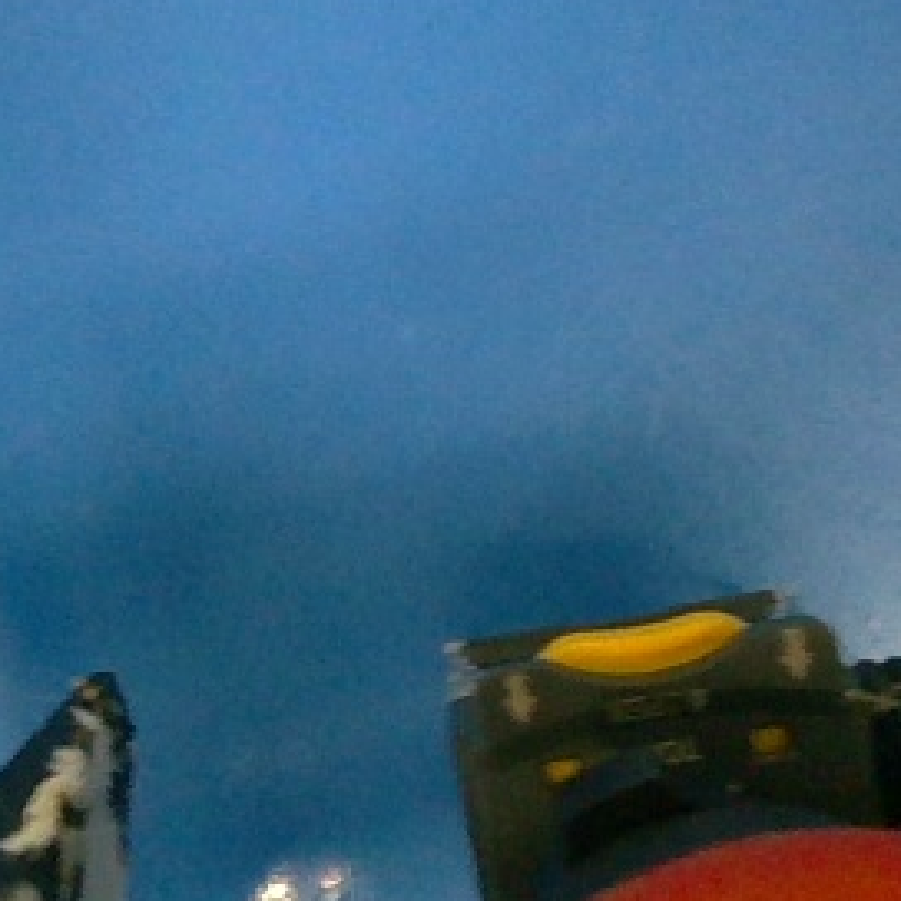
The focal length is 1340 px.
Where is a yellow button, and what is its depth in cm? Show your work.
Position in the image: (657, 647)
Endpoints: (555, 662), (742, 631)
Size in the image = sqrt((742 - 555)^2 + (662 - 631)^2) = 190 px
Physical size: about 1.3 cm
Distance from the camera = focal length * physical size / size in the image = 1340 * 1.3 / 190 = 9.2 cm
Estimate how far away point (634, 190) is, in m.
0.126
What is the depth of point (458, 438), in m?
0.126
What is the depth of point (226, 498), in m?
0.127
